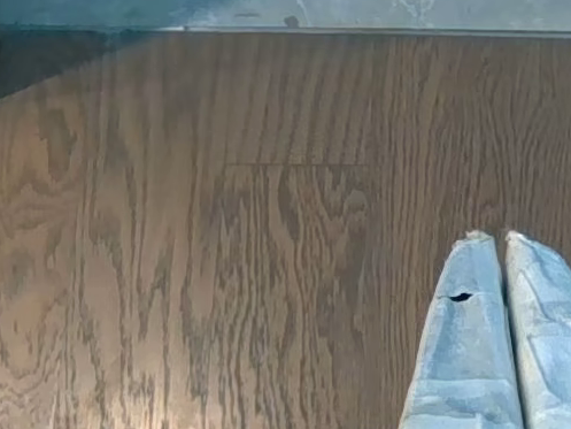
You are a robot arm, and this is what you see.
Prompt: Does the wood-plank floor at (43, 331) sit beyond the 30 cm mark from the camera? True or false?
Response: True.

Prompt: What's the as-the-crow-flies distance from the wood-plank floor at (43, 331) to the point at (487, 38), in centimetres?
Response: ~47.9 cm.

Prompt: Estimate the distance between the camera and the point at (348, 110). [centimetres]
Response: ~70.3 cm.

